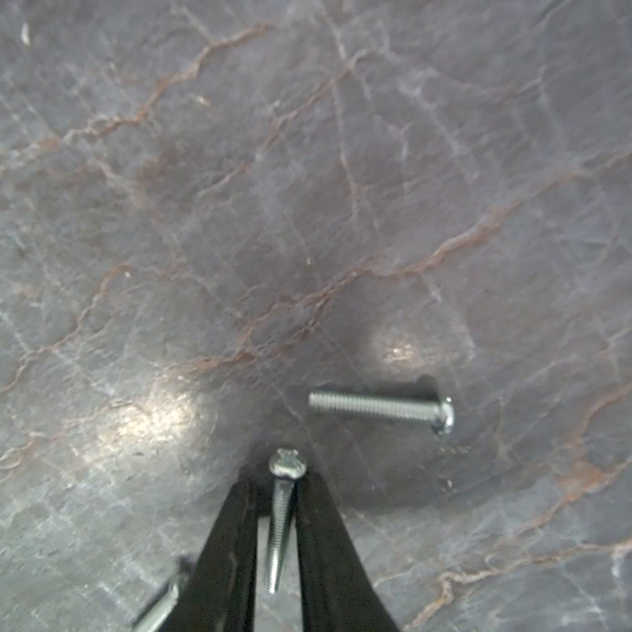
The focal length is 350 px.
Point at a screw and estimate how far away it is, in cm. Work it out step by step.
Location: (434, 413)
Endpoints: (311, 408), (454, 417)
Size in the image = sqrt((454 - 311)^2 + (417 - 408)^2) = 143 px
True size: about 3.6 cm
Distance = focal length * true size / size in the image = 350 * 3.6 / 143 = 8.8 cm
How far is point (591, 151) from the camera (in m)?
0.073
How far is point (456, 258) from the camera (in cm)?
8.0
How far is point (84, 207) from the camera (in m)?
0.079
